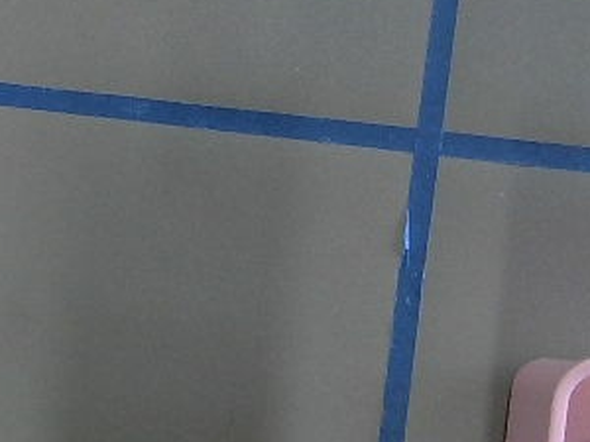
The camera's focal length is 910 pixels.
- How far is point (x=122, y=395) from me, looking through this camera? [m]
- Close to 0.372 m.
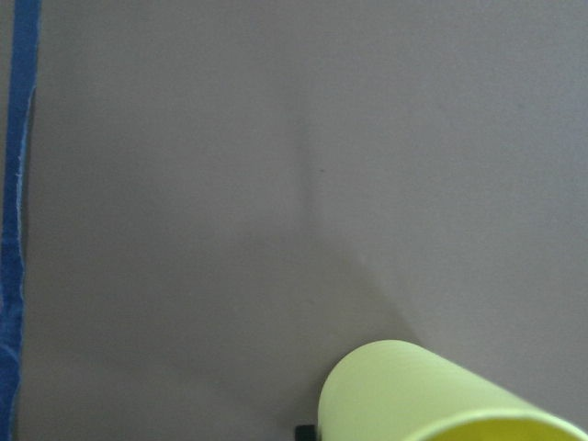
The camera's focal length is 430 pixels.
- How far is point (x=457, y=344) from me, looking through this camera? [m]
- Close to 0.180 m.
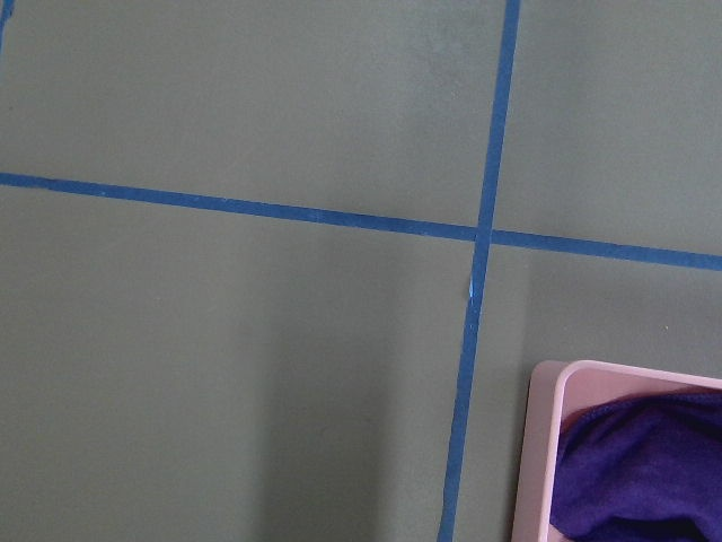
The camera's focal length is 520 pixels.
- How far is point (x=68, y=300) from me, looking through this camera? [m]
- Close to 0.399 m.
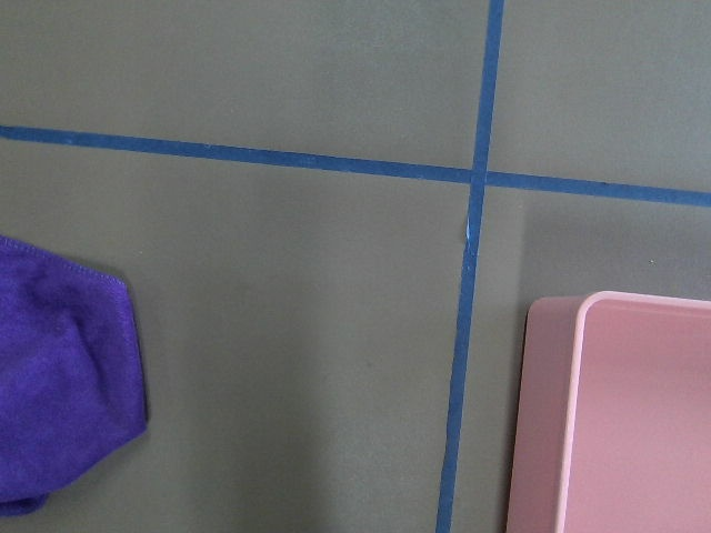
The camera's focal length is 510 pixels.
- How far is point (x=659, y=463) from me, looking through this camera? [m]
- Close to 0.356 m.
